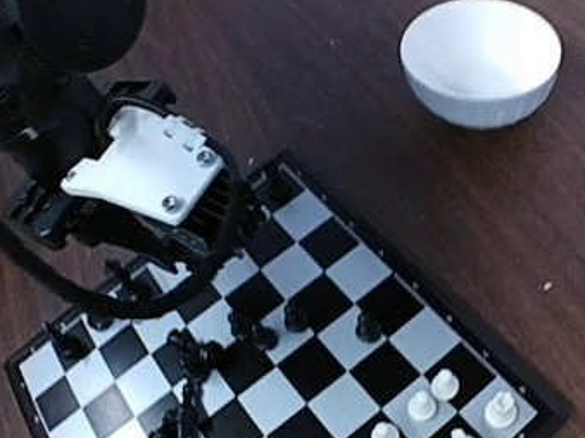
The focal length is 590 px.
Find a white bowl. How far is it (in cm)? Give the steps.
Location: (482, 56)
Opposite edges: (402, 62), (558, 62)
Size in pixels = 558 - 402 = 156 px
Real size ≈ 11.5 cm
Distance = focal length × real size / size in pixels = 590 × 11.5 / 156 = 43.5 cm
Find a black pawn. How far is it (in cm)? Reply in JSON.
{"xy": [370, 331], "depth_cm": 35.0}
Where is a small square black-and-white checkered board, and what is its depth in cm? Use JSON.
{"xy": [294, 409], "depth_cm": 33.8}
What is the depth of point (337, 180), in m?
0.447
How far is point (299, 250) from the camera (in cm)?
39.8
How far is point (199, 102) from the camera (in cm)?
52.3
